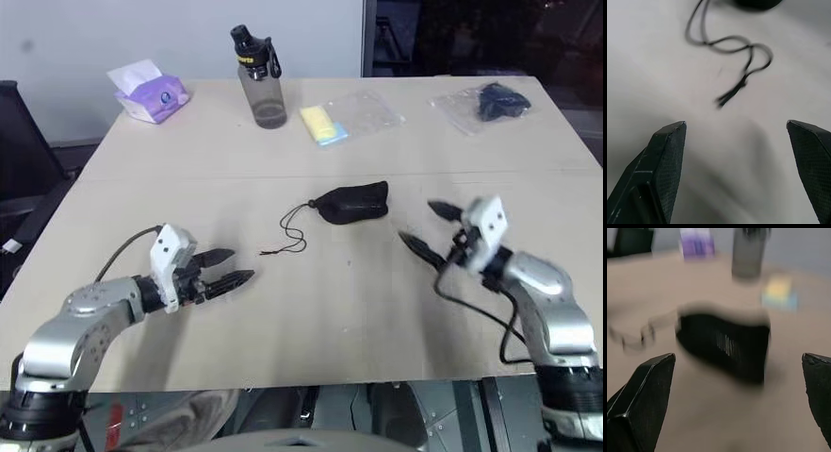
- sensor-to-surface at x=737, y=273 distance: 49.1 cm
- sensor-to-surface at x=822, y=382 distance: 8.0 cm
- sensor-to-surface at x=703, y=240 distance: 72.4 cm
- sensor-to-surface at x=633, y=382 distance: 6.7 cm
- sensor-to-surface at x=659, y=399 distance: 7.9 cm
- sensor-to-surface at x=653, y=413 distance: 7.1 cm
